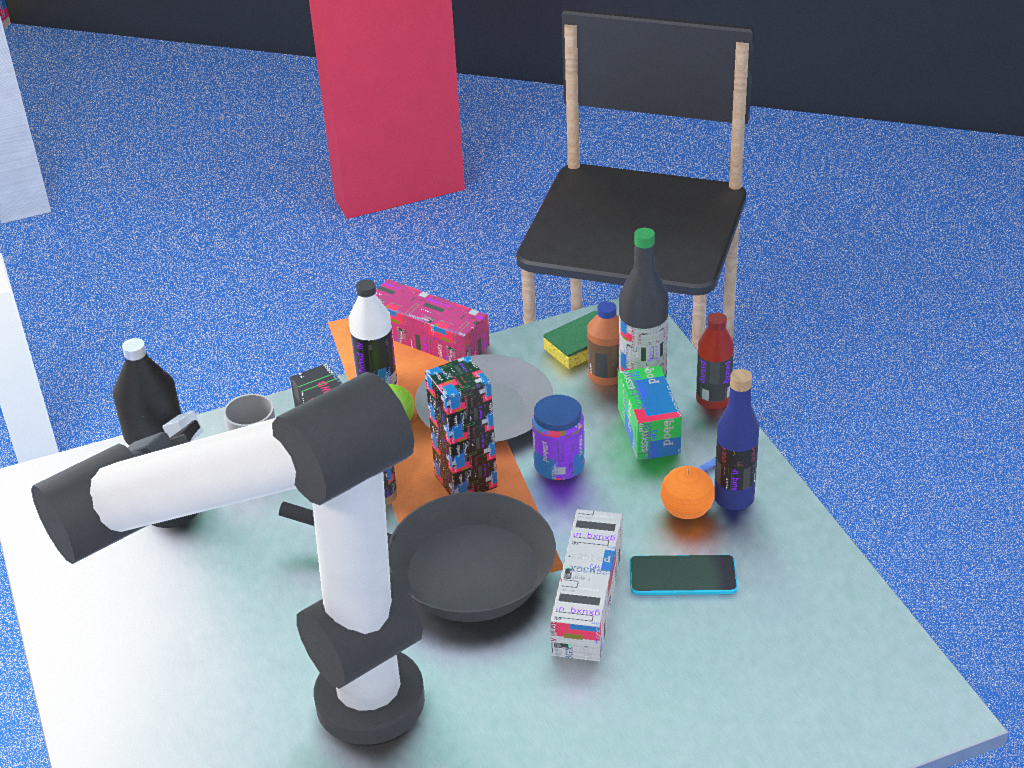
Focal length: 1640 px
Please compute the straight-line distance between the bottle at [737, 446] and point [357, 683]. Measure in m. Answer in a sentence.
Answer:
I'd say 0.65 meters.
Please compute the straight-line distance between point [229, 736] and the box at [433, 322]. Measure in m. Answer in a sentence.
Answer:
I'd say 0.83 meters.
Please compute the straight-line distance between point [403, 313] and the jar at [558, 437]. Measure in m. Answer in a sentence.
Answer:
I'd say 0.43 meters.
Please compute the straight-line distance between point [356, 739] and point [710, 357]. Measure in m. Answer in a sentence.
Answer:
I'd say 0.83 meters.
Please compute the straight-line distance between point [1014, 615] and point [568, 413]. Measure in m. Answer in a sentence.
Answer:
I'd say 1.33 meters.
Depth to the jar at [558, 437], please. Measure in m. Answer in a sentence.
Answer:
It's roughly 2.42 meters from the lens.
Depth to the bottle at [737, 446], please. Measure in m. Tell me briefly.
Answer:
Around 2.34 meters.
